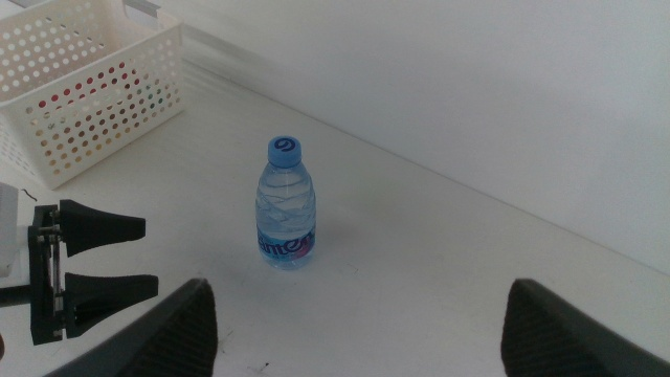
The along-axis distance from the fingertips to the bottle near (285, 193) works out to 0.33 m.
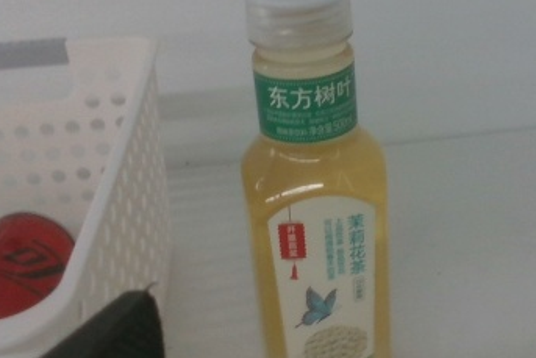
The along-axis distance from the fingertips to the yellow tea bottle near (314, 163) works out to 0.16 m.
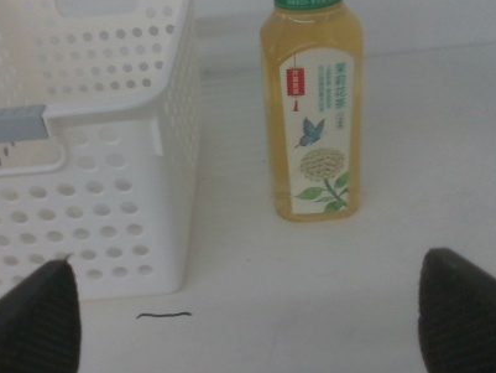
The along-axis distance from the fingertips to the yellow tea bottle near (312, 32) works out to 0.22 m.
